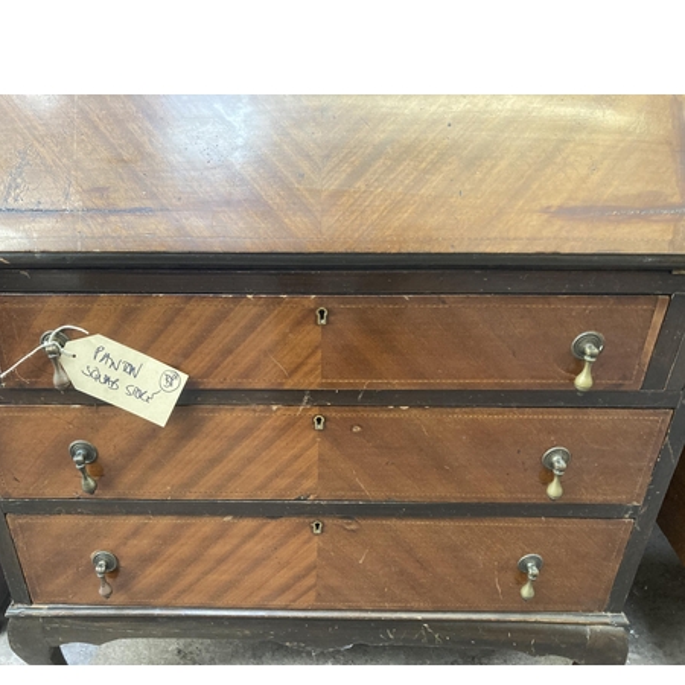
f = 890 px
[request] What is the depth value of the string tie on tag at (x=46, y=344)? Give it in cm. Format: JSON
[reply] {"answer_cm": 84.1}
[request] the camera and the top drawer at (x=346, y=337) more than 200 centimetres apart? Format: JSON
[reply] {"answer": false}
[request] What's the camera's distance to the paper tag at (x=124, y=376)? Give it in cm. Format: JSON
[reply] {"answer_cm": 86.5}
